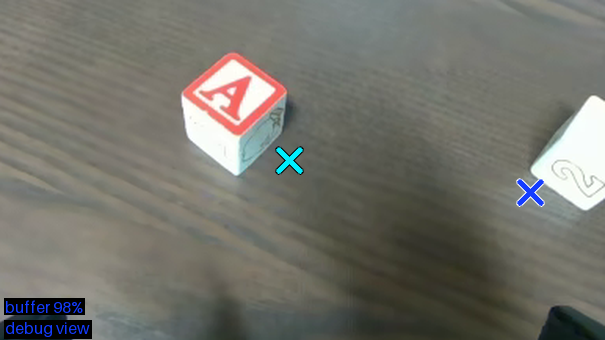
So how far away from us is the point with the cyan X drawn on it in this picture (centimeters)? 21.8 cm
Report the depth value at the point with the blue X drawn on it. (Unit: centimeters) 22.4 cm
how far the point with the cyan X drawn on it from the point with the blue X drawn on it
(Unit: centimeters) 10.7 cm
